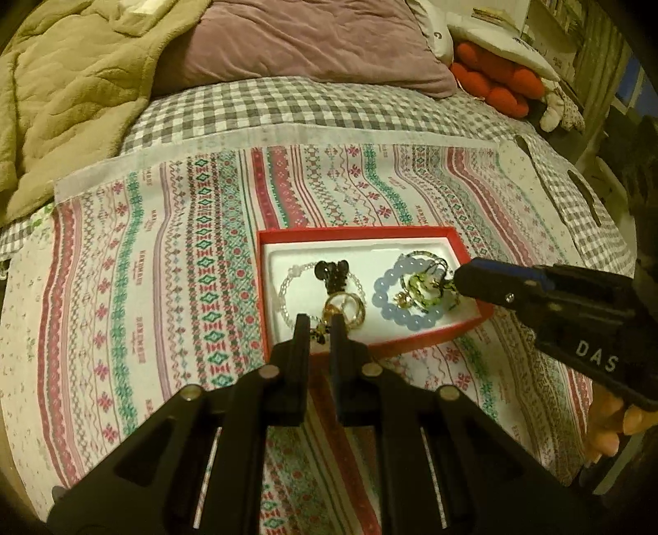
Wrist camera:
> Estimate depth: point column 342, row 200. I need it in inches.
Maybe 11.1in.
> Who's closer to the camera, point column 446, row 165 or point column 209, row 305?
It's point column 209, row 305.
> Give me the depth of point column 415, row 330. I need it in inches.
6.7in from the camera.
